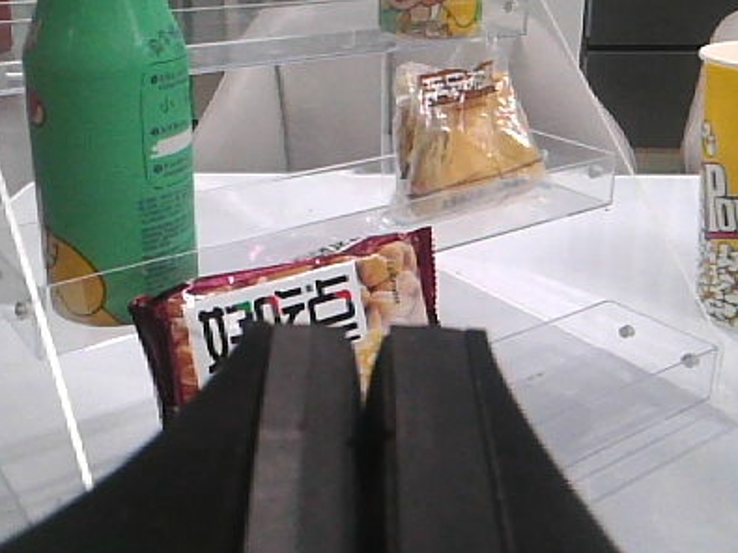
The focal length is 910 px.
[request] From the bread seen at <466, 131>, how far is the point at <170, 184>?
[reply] ~18.3 centimeters.
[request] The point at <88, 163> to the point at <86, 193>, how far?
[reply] ~1.3 centimeters.
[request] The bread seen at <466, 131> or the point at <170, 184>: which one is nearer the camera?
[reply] The point at <170, 184>.
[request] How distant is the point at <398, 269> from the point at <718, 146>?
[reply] ~27.8 centimeters.
